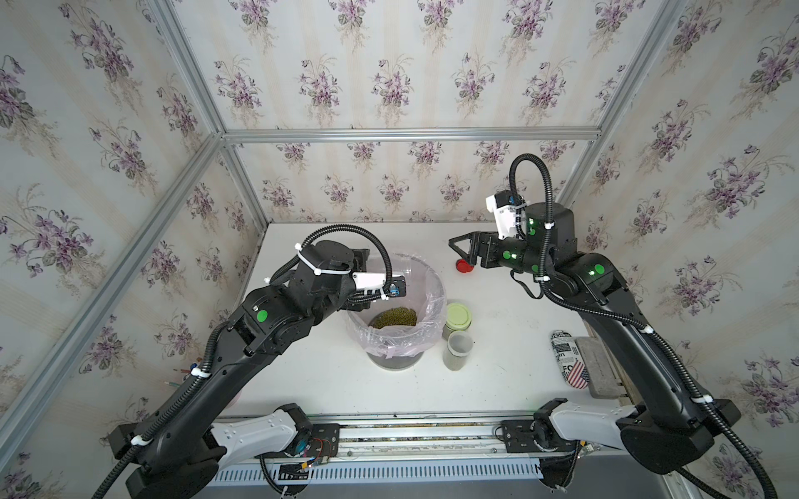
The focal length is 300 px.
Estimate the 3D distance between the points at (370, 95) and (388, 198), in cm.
39.0
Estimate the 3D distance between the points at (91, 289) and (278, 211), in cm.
70.0
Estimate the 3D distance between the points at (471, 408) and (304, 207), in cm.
92.1
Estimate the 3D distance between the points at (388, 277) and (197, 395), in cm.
28.8
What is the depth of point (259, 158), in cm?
104.4
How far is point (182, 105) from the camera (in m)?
0.809
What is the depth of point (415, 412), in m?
0.798
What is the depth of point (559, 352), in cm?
87.0
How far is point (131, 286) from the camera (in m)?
0.608
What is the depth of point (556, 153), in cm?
105.9
